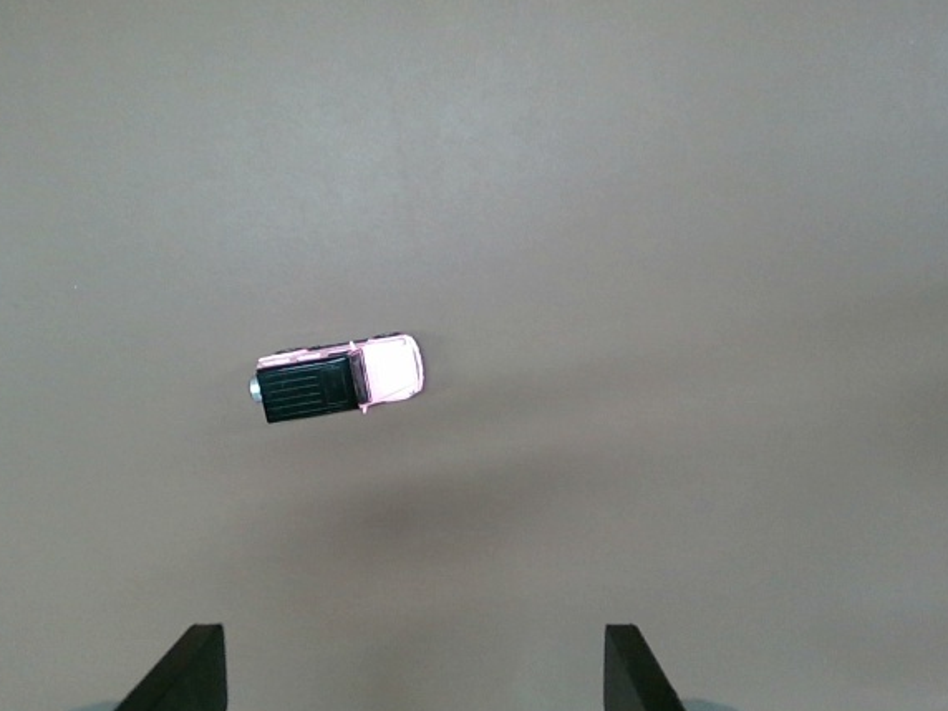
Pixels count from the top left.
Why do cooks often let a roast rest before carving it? Resting helps the meat hold on to its juices when it's cut.
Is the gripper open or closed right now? The gripper is open, with a wide gap between its two fingers.
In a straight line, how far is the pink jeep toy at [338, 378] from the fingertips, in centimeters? 33.2 centimetres.
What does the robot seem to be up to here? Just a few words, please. Probably picking up an object
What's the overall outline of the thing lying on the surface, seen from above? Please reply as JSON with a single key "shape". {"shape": "rectangular"}
